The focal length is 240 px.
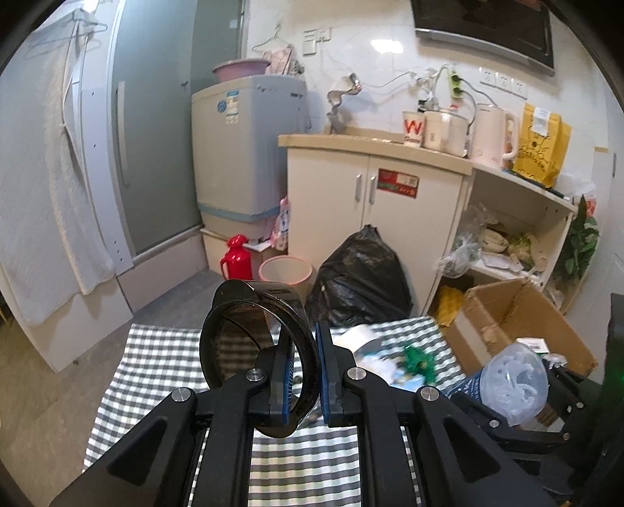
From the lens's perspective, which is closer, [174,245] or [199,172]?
[199,172]

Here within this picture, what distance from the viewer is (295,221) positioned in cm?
106.5

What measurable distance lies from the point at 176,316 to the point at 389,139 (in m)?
1.40

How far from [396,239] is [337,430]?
0.74m

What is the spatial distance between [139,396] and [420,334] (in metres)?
0.47

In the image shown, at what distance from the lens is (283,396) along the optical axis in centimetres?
7.0

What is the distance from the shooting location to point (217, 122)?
2.914 ft

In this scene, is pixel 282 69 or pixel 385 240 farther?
pixel 282 69

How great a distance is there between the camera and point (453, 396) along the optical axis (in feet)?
0.45

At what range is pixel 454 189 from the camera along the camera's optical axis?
64.2 cm

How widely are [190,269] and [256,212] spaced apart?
63.4 cm

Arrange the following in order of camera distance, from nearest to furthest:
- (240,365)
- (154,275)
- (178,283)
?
(240,365)
(154,275)
(178,283)

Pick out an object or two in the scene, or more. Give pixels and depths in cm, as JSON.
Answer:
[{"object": "white cabinet", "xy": [374, 194], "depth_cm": 81.4}, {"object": "black rubbish bag", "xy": [359, 277], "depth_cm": 84.1}, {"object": "red flask", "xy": [233, 256], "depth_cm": 103.7}, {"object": "pink bin", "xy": [284, 273], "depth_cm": 113.8}, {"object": "washing machine", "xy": [245, 155], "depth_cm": 90.5}, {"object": "checked tablecloth", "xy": [155, 358], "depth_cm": 32.2}]

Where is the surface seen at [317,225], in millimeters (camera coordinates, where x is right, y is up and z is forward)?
(62, 178, 1010)

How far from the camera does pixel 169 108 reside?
88.2 cm

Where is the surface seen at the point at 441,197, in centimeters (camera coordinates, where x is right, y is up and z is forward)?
(46.1, 23.1, 67.9)

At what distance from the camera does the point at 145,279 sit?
43.99 inches

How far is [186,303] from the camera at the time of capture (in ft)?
3.92
